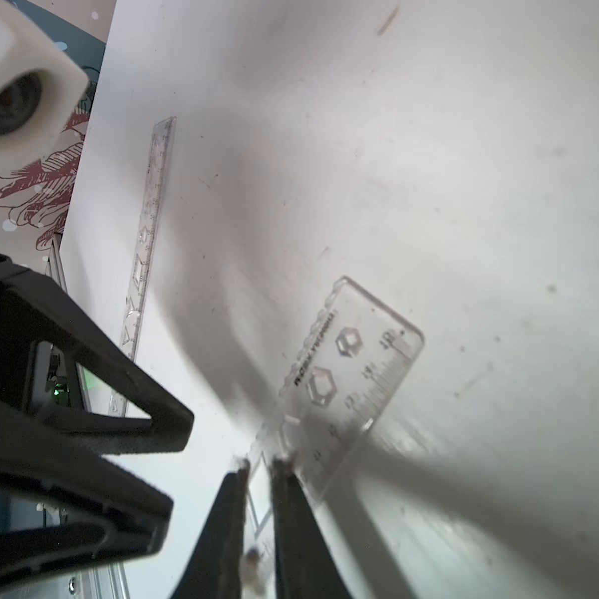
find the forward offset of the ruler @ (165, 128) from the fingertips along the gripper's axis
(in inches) 7.4
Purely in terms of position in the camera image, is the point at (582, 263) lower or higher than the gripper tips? higher
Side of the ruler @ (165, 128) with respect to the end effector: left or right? left
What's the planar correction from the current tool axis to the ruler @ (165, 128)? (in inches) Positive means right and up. -2.4, 3.2
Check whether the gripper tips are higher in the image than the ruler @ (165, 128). no
